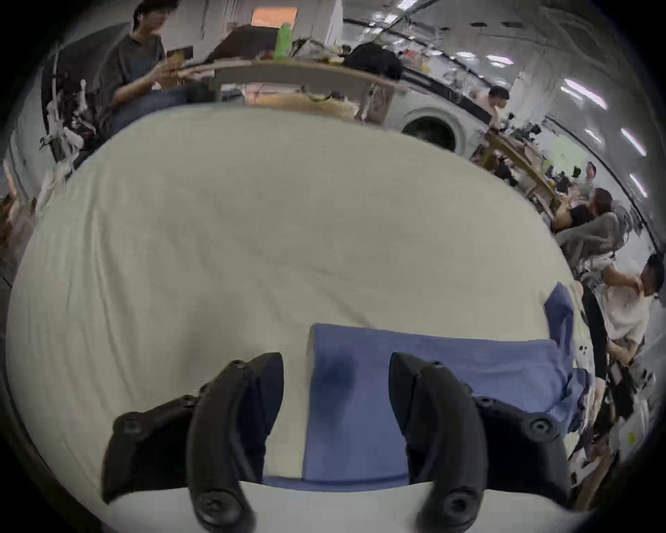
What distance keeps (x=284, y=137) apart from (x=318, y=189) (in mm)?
194

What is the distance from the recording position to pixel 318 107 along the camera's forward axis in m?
0.949

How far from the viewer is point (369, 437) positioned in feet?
0.360

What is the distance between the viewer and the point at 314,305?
16.5cm

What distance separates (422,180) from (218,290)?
40.7 centimetres

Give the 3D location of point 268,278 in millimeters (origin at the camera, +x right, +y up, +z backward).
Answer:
(-57, -10, -169)

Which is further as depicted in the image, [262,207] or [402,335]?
[262,207]

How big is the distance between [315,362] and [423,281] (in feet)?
0.482

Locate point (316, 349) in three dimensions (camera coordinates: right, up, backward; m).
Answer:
(-0.012, -0.061, -0.137)

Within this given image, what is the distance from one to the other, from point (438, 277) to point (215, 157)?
377 mm

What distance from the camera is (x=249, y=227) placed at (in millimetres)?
195

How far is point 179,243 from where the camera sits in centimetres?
16.3

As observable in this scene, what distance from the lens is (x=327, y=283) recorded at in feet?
0.591

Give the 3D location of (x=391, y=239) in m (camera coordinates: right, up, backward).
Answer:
(0.071, 0.034, -0.232)

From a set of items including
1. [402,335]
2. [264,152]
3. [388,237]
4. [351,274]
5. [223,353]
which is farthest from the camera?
[264,152]

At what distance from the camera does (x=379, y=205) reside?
0.871ft

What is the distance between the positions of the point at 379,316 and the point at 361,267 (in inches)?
2.07

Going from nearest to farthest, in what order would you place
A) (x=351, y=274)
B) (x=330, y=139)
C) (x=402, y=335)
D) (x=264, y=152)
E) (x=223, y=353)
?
(x=223, y=353)
(x=402, y=335)
(x=351, y=274)
(x=264, y=152)
(x=330, y=139)

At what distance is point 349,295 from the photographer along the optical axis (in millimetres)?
179

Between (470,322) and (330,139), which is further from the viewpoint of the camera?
(330,139)

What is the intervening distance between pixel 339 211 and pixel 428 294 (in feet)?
0.472

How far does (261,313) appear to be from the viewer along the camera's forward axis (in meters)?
0.151

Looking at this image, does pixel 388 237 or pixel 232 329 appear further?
pixel 388 237
